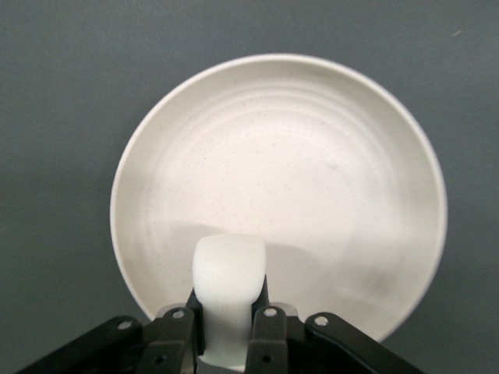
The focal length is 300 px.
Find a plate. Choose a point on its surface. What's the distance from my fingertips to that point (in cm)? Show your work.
Where the fingertips would meet: pixel (232, 304), depth ≈ 16.4 cm
Plate: pixel (286, 149), depth ≈ 19.7 cm
Forward = object depth - fingertip depth = 19.7 - 16.4 = 3.3 cm
Right of the fingertips ≈ 3.3 cm
Down from the fingertips ≈ -8.9 cm
Distance = sqrt(forward^2 + right^2 + down^2) = sqrt(3.3^2 + 3.3^2 + (-8.9)^2) = 10.0 cm
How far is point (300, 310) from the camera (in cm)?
21.4
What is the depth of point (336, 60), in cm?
18.8
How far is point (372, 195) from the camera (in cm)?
19.9
